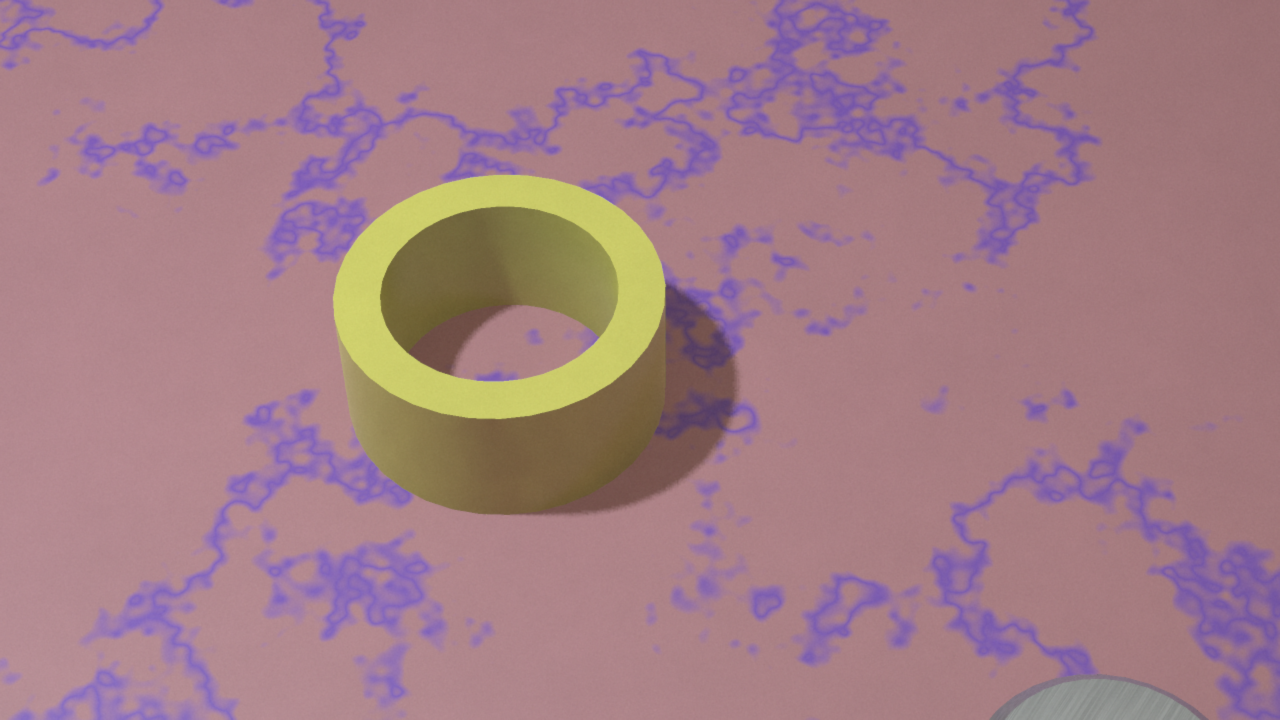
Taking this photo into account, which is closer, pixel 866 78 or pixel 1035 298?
pixel 1035 298

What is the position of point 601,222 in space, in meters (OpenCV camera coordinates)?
(-0.013, -0.045, 0.756)

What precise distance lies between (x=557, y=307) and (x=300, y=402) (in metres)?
0.094

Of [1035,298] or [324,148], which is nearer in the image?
[1035,298]

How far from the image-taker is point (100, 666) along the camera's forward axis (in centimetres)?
70.2

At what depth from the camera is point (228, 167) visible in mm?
844

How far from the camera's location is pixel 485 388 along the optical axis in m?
0.710

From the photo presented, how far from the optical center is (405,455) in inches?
28.74

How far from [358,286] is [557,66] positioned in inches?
6.89

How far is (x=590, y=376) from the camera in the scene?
2.339 ft

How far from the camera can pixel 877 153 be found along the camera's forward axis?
845 mm

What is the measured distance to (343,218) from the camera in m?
0.826

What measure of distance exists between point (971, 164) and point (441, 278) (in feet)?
0.665

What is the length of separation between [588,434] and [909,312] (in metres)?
0.137

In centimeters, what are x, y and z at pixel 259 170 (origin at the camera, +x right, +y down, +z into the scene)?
(-13.9, -6.9, 84.3)

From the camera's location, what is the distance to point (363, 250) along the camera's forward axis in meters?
0.749

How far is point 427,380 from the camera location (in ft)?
2.337

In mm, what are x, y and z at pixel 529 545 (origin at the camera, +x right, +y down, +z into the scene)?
(-35, 59, 730)

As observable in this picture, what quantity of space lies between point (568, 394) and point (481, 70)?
0.692ft
